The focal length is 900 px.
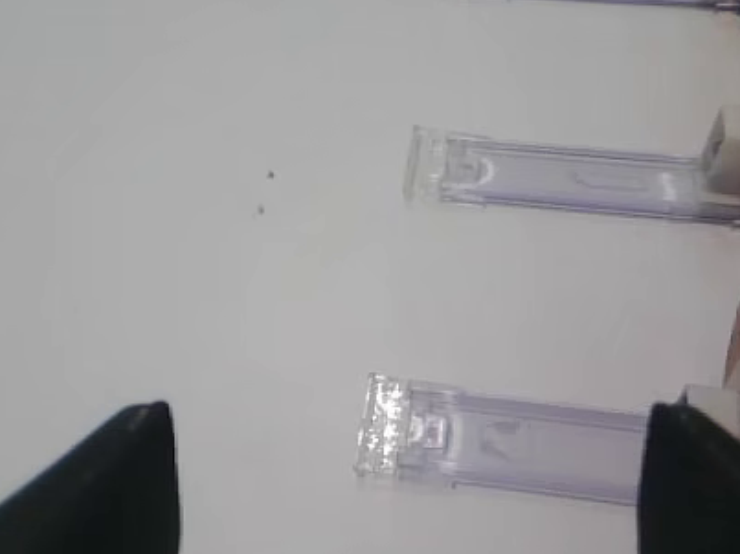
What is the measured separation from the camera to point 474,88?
429 millimetres

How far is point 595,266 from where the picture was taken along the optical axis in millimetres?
370

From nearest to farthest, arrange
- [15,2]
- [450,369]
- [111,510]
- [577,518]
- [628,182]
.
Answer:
1. [111,510]
2. [577,518]
3. [450,369]
4. [628,182]
5. [15,2]

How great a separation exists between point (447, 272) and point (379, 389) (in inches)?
2.34

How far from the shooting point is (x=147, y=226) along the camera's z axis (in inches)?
15.68

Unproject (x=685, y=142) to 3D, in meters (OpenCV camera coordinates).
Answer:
(0.143, -0.061, 0.401)

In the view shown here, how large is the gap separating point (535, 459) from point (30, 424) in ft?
0.622

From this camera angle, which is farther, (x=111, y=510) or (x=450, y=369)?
(x=450, y=369)

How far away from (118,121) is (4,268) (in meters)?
0.090

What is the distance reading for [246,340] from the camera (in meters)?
0.363

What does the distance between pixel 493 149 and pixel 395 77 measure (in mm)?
66

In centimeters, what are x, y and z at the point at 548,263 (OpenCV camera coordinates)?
(7.4, -0.6, 37.2)

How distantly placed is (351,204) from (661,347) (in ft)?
0.471

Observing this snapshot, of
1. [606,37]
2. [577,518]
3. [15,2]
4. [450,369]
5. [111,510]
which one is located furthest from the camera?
[15,2]

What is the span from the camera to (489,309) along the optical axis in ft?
1.189

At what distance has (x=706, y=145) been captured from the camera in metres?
0.399

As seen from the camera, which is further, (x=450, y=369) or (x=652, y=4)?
(x=652, y=4)

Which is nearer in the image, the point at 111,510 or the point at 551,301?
the point at 111,510

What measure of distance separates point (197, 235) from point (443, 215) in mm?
107

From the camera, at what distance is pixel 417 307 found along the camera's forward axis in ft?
1.197

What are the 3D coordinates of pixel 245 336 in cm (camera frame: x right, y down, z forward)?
(-5.0, 2.4, 36.4)

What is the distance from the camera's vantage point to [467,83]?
0.432m

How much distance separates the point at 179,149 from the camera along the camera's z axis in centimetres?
42.2
